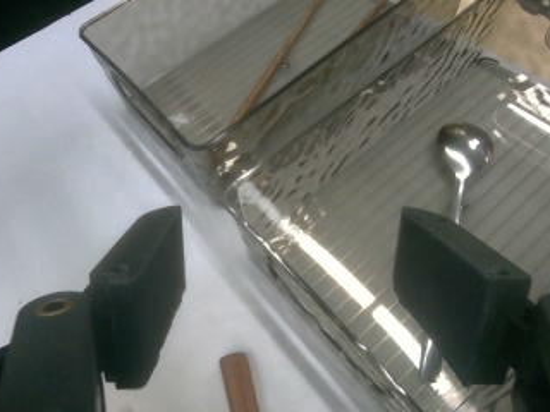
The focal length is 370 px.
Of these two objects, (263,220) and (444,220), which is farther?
(263,220)

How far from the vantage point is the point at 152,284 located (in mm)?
74

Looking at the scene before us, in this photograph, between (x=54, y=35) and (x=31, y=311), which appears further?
(x=54, y=35)

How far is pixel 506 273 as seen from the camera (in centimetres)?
7.0

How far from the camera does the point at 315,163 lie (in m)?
0.238

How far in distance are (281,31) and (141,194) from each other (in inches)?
7.91

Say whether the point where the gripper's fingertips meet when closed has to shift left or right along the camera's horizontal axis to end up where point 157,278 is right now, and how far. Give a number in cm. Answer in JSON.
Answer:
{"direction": "left", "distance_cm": 2.7}

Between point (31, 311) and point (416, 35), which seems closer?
point (31, 311)

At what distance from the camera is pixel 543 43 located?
27.7cm

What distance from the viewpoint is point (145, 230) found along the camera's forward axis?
0.084 meters

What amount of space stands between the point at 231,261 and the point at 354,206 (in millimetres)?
94

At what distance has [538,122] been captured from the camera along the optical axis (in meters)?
0.283

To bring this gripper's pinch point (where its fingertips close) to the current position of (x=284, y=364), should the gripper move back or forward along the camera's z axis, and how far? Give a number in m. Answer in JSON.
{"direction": "forward", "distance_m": 0.109}

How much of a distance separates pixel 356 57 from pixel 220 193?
0.419 feet

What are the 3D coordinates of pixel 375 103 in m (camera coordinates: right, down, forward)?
(0.063, -0.064, 0.238)

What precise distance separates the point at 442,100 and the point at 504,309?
266mm

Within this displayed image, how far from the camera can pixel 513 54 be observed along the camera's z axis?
29.9 cm

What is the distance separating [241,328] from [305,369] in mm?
45

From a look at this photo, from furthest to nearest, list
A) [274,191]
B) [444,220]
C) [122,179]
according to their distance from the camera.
[122,179] → [274,191] → [444,220]

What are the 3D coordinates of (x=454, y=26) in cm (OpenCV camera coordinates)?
(11.5, -11.5, 24.4)

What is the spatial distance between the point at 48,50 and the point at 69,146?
135 millimetres

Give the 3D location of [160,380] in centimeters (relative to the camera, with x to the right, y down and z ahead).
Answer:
(-6.9, 10.6, 22.2)

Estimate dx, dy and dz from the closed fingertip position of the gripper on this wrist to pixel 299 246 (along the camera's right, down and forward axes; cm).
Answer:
(1.4, 2.1, 14.1)

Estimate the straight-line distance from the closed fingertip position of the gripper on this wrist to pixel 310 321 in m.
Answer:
0.124

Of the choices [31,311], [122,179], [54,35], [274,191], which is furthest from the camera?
[54,35]

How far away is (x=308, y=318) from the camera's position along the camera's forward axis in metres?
0.217

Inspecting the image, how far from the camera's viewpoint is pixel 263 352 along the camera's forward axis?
22.5 cm
